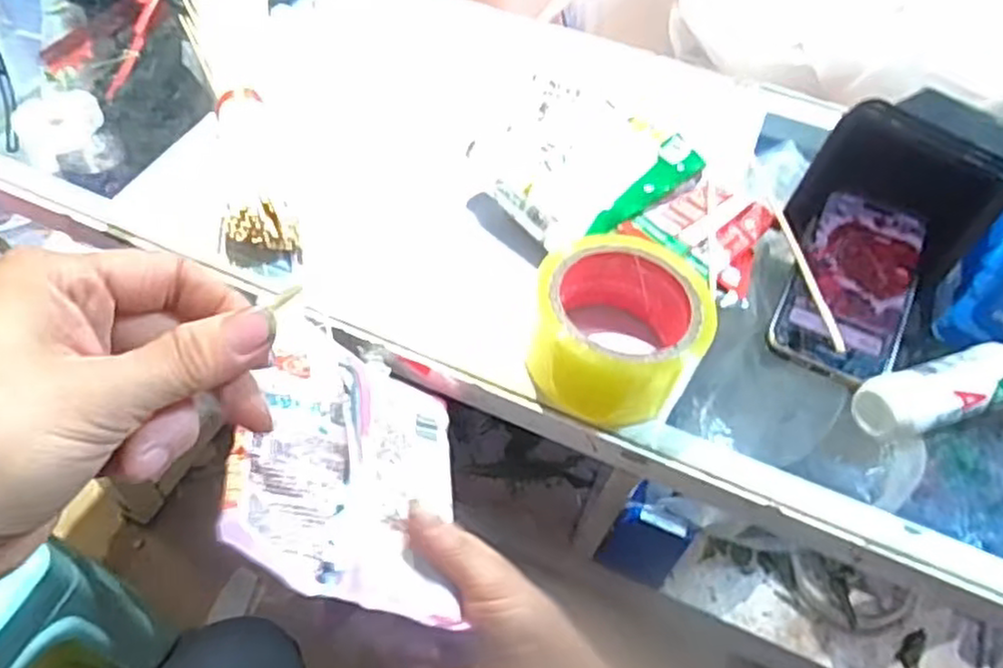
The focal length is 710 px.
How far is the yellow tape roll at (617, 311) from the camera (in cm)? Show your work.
Opposite edges: (616, 233), (616, 429)
True size ≈ 11.5 cm
Size in pixels = 429 − 233 = 196 px
Depth = focal length × true size ÷ size in pixels = 710 × 11.5 ÷ 196 = 41.7 cm
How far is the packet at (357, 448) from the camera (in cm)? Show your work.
Opposite edges: (297, 306), (297, 593)
True size ≈ 14.3 cm
Size in pixels = 593 − 306 = 287 px
Depth = focal length × true size ÷ size in pixels = 710 × 14.3 ÷ 287 = 35.4 cm
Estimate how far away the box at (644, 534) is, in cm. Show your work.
Opposite edges: (648, 483), (599, 563)
True size ≈ 6.6 cm
Size in pixels = √((648 − 599)² + (563 − 483)²) = 94 px
Depth = focal length × true size ÷ size in pixels = 710 × 6.6 ÷ 94 = 49.9 cm
